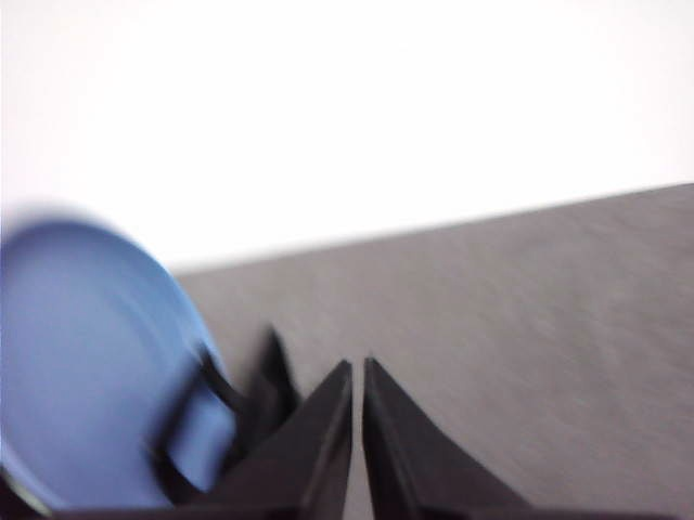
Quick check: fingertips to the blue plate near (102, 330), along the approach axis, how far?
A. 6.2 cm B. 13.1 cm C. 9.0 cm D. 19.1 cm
D
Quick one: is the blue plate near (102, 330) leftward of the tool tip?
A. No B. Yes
B
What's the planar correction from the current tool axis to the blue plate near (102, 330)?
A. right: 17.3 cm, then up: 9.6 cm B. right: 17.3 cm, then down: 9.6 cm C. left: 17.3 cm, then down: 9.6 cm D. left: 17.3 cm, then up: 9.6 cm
C
